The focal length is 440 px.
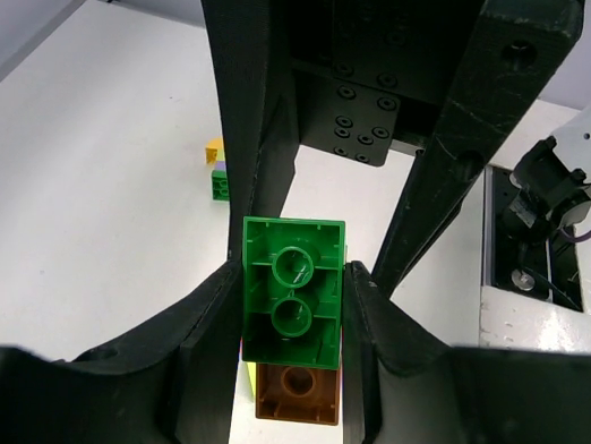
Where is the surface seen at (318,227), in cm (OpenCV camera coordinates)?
(0.7, 0.2, 13.4)

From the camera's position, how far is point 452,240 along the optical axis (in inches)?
22.04

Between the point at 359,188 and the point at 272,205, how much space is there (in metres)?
0.434

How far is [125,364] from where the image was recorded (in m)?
0.067

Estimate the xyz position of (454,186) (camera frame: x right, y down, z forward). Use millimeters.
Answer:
(47, -10, 129)

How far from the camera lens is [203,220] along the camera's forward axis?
21.06 inches

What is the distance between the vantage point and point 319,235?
0.136 m

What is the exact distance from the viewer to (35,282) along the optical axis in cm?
47.0

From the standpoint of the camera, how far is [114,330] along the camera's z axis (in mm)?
451

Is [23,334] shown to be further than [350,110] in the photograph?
Yes

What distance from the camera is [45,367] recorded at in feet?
0.136

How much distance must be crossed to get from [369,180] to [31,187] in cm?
42.4

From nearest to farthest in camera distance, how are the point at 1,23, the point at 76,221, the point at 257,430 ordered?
the point at 257,430
the point at 76,221
the point at 1,23

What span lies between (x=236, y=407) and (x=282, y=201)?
1.009 feet

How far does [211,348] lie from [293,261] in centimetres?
4.8

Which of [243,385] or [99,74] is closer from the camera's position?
[243,385]

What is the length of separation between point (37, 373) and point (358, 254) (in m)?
0.502

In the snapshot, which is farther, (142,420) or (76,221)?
(76,221)

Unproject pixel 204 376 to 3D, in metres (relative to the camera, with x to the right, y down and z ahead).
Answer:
(-0.019, 0.032, 0.092)

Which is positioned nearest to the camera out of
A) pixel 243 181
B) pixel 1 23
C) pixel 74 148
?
pixel 243 181

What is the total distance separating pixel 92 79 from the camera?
648 millimetres

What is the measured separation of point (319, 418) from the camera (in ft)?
0.499

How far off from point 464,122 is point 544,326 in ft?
1.579
